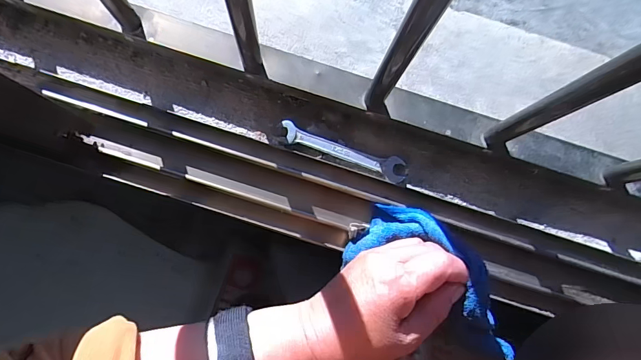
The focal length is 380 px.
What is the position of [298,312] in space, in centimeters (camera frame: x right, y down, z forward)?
(-1.5, 9.2, 26.0)

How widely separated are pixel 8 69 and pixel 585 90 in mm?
470

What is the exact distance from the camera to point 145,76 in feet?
1.24

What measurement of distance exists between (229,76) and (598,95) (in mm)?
308

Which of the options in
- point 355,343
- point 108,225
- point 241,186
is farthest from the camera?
point 108,225

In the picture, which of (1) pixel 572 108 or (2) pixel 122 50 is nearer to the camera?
(1) pixel 572 108

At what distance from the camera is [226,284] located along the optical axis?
3.860 feet

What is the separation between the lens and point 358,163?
37.4 cm

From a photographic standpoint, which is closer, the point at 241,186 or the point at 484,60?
the point at 241,186

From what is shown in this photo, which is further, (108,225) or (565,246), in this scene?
(108,225)

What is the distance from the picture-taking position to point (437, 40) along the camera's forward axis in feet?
5.33

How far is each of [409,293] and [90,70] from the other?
36.5cm

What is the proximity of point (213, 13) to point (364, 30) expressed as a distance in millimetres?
624

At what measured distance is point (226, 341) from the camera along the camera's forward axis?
236 millimetres

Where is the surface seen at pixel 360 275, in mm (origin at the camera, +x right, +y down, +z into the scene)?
(27, 63, 248)

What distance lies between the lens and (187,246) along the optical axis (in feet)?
4.16

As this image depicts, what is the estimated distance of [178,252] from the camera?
1274 millimetres

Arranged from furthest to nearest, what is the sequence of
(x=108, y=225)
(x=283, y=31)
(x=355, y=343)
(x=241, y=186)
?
(x=283, y=31) > (x=108, y=225) > (x=241, y=186) > (x=355, y=343)

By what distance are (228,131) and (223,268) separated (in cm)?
93.7

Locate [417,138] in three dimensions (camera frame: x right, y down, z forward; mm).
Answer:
(100, -43, 385)

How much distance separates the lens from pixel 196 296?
48.54 inches

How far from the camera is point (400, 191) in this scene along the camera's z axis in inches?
15.00

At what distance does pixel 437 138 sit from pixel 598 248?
0.20 metres
